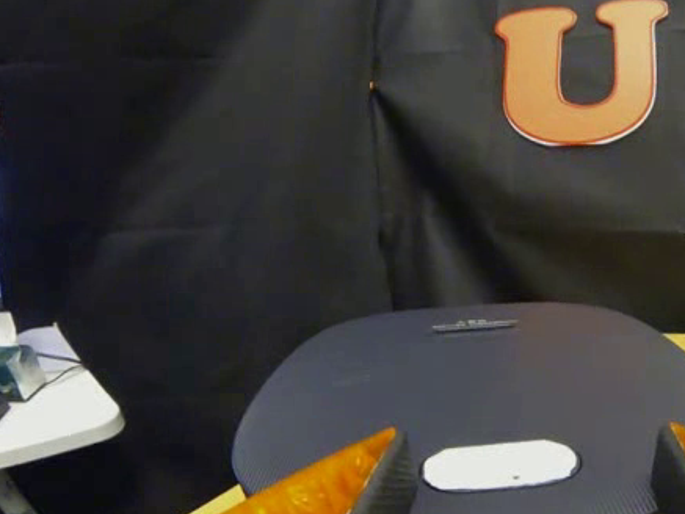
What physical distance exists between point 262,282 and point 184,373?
252 millimetres

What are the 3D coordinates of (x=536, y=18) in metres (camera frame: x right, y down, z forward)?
(0.302, -0.476, 0.724)

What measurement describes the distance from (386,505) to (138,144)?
33.64 inches

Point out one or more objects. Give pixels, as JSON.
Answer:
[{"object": "side table", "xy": [13, 427]}]

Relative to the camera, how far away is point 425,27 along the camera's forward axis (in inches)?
34.40

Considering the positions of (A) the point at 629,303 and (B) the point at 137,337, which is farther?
(B) the point at 137,337

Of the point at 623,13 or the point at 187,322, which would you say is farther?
the point at 187,322

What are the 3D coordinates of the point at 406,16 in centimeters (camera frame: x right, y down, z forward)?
(9.0, -54.3, 89.5)

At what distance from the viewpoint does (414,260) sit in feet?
3.15

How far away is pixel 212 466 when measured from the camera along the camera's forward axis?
3.026 ft

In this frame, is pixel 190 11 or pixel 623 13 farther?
pixel 190 11

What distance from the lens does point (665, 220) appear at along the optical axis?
1.959 ft

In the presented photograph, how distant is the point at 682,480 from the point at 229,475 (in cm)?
100.6

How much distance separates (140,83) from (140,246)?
0.31 metres

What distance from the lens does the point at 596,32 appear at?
0.65 metres

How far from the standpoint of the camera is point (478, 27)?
810mm

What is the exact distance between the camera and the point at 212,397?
0.92 meters

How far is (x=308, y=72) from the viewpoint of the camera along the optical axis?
3.009ft
